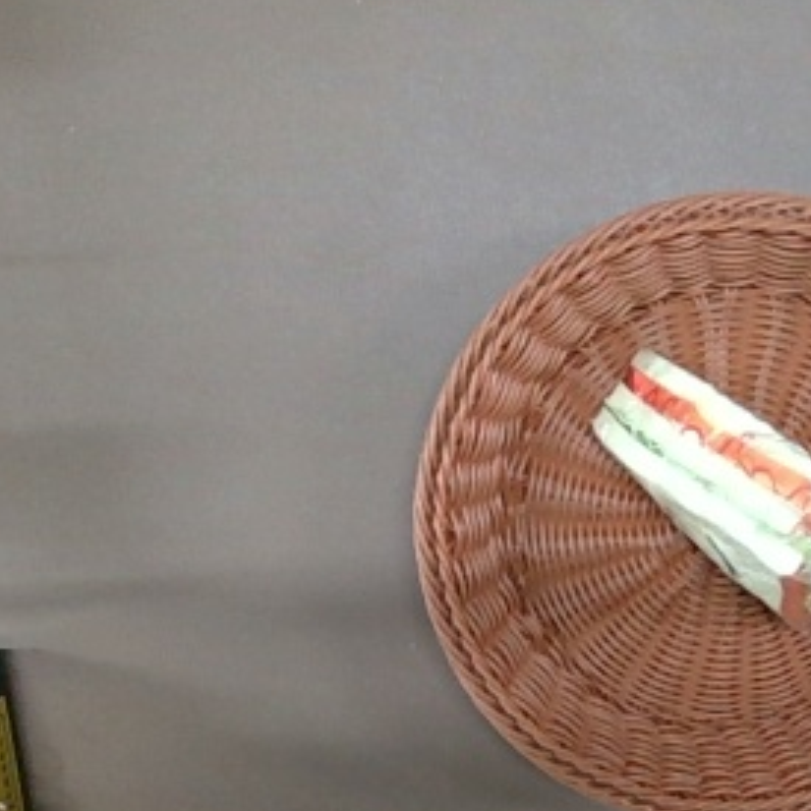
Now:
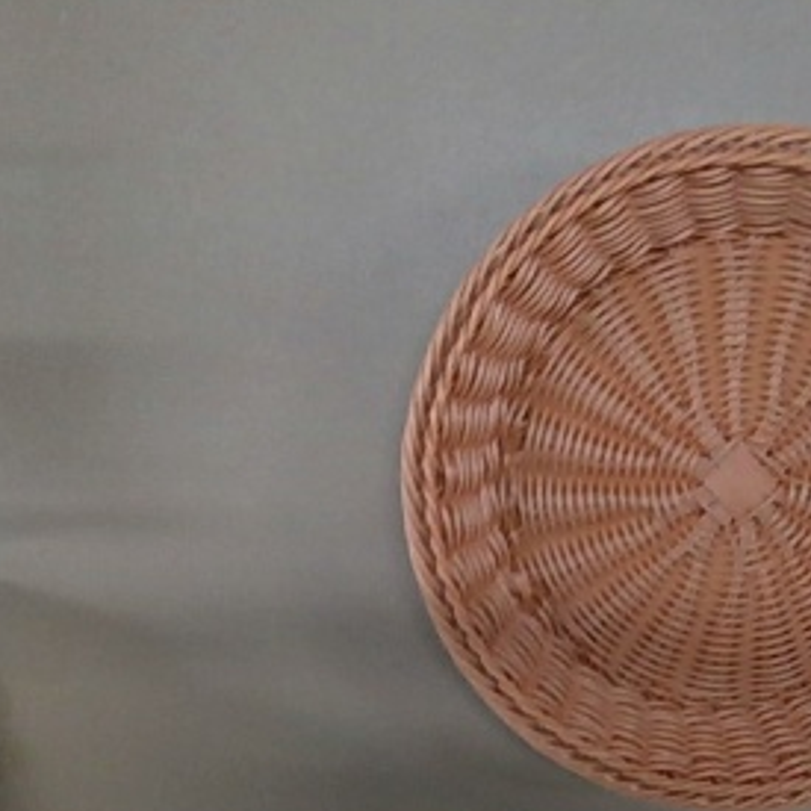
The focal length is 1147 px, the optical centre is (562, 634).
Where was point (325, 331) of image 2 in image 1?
[334, 402]
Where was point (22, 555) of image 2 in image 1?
[65, 627]
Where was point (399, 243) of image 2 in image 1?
[397, 316]
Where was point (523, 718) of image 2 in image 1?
[542, 752]
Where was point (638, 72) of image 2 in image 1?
[609, 143]
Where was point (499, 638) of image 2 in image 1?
[515, 678]
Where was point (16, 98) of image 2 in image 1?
[33, 207]
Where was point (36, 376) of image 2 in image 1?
[68, 461]
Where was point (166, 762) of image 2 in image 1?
[211, 810]
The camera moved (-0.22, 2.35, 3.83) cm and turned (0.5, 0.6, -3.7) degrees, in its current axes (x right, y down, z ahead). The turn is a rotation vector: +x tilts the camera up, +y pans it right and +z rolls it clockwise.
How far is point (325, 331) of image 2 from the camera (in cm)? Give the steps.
In image 1: (334, 402)
Lens distortion: small
With the camera's turn undone = (334, 402) rotated by (-0.5, -0.6, 3.7) degrees = (337, 397)
Shift in y = 397 − 331 = 66 px
Pixels from centre = 397 − 634 = -237 px
Depth = (focal length × move down − pixels from centre × move ahead) ÷ shift = (1147 × 2.35 − (-237) × 3.83) ÷ 66 = (2695.45 − (-907.71)) ÷ 66 = 3603.16 ÷ 66 = 54.6 cm
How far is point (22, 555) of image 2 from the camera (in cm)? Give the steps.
In image 1: (65, 627)
Lens distortion: small
With the camera's turn undone = (65, 627) rotated by (-0.5, -0.6, 3.7) degrees = (52, 604)
Shift in y = 604 − 555 = 49 px
Pixels from centre = 604 − 634 = -30 px
Depth = (focal length × move down − pixels from centre × move ahead) ÷ shift = (1147 × 2.35 − (-30) × 3.83) ÷ 49 = (2695.45 − (-114.9)) ÷ 49 = 2810.35 ÷ 49 = 57.4 cm
